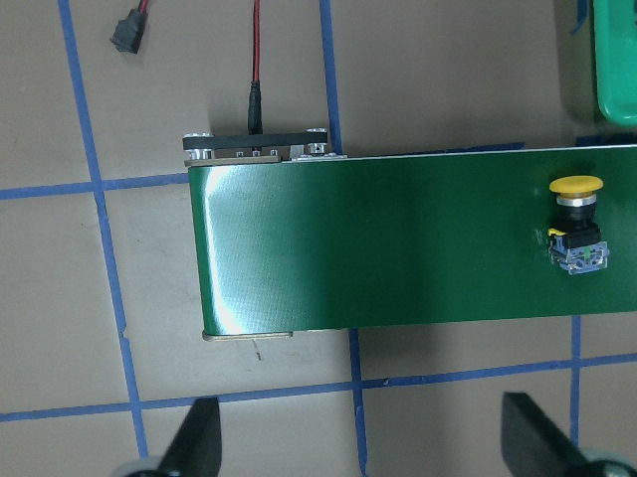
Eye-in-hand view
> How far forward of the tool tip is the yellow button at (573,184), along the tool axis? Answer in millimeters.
Around 234 millimeters.
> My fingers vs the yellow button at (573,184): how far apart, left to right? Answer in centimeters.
20 centimeters to the right.
